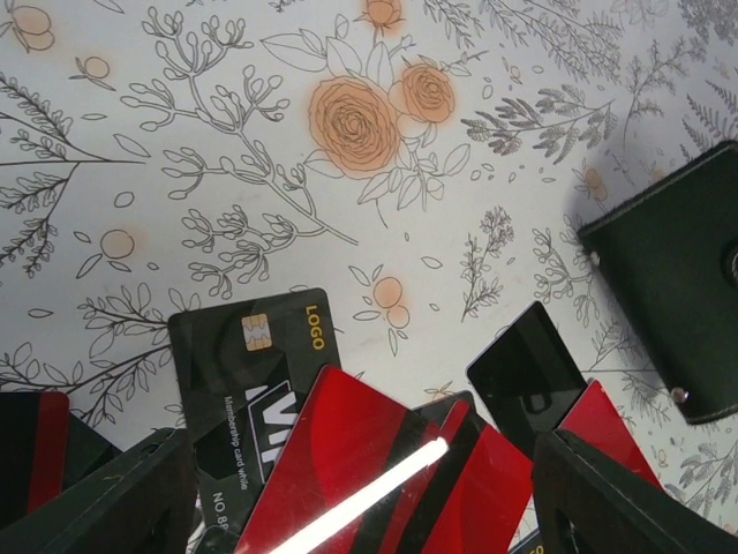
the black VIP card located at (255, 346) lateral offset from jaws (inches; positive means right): -1.4
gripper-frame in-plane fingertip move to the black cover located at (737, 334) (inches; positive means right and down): 6.7, 1.9
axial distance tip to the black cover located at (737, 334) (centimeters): 12.4
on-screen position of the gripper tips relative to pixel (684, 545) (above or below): above
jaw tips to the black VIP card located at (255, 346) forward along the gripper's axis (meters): 0.065
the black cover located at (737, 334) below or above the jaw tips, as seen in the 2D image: above
